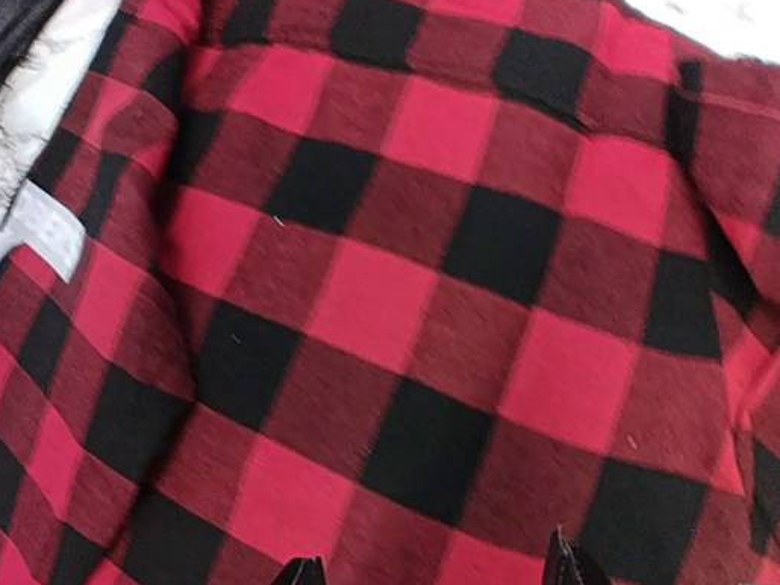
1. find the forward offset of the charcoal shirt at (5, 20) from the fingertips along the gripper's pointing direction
26.7cm
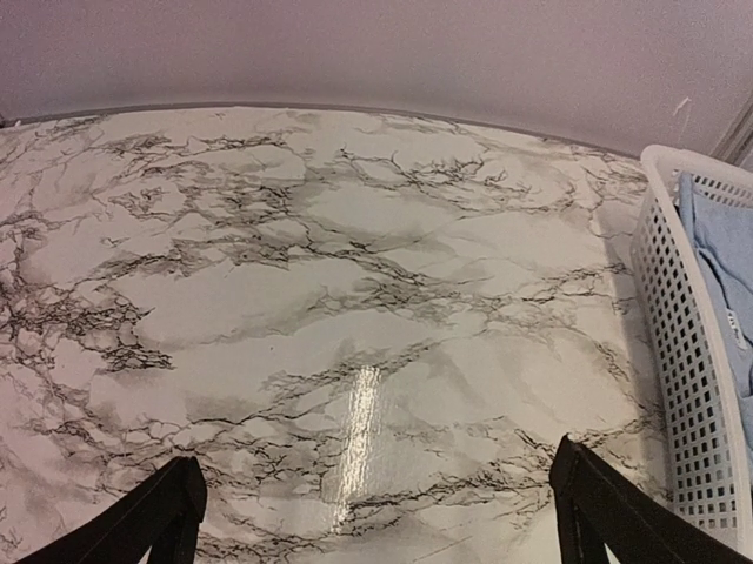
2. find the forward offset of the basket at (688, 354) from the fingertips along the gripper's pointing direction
11.0cm
